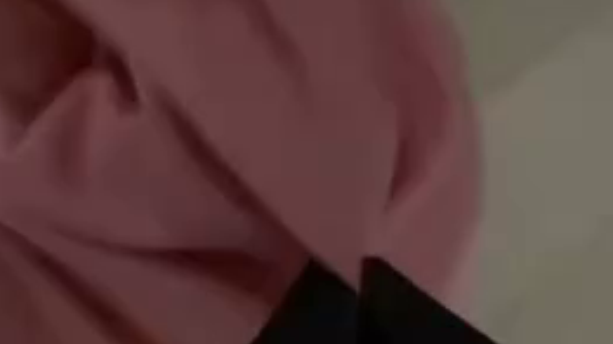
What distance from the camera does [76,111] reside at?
152 mm

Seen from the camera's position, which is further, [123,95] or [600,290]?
[600,290]

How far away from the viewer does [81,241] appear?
15.7cm

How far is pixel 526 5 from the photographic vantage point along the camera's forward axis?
0.179 m

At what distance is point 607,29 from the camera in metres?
0.184

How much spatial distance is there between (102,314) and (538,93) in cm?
11.2

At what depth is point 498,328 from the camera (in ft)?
0.603

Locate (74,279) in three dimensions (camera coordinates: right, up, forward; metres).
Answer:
(-0.049, -0.023, 0.161)

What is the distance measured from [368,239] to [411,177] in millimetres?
16

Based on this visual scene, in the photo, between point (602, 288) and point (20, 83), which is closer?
point (20, 83)

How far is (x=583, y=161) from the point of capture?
18.5 cm

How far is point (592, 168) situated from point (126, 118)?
4.37 inches

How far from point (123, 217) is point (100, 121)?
0.80 inches

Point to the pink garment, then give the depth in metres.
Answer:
[93,128], 0.152 metres

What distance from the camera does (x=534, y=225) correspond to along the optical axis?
0.184 m

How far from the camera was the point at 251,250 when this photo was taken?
0.163 metres

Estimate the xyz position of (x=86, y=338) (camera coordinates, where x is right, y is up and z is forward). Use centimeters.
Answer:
(-4.7, -3.6, 16.3)
